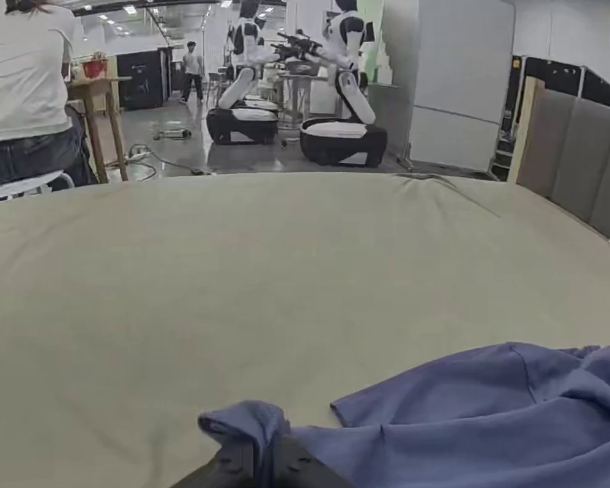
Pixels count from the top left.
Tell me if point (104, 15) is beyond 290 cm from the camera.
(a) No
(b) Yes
(b)
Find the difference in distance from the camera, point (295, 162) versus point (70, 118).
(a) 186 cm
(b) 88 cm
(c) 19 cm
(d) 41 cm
(a)
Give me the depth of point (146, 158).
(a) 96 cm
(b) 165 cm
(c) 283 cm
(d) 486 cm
(c)
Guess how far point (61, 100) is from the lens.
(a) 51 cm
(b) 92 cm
(b)
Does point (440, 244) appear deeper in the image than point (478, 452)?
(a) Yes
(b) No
(a)
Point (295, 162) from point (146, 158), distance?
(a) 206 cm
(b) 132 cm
(b)
